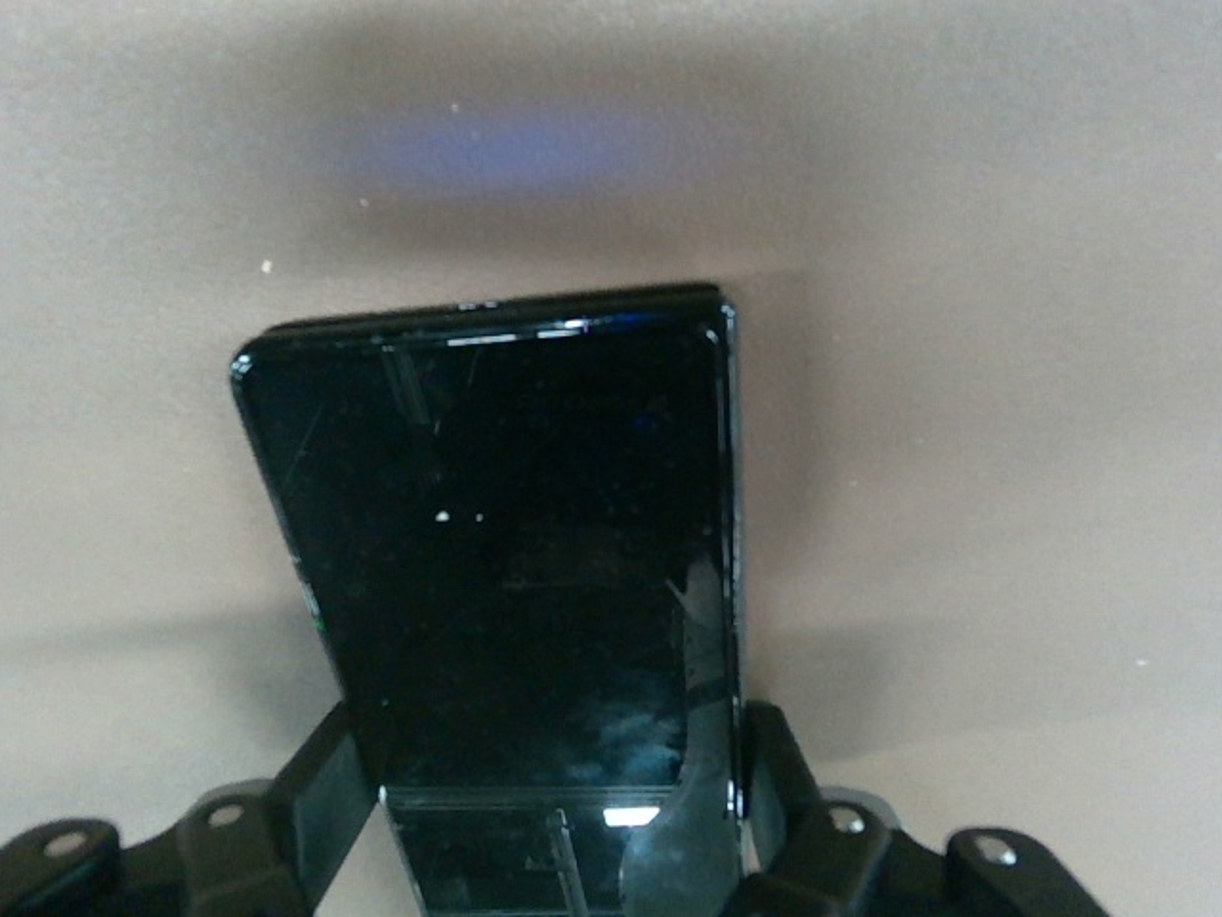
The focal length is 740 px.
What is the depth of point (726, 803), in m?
0.136
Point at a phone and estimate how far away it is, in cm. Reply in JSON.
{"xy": [503, 486], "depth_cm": 10.8}
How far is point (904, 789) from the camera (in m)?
0.160
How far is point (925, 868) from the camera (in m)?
0.104
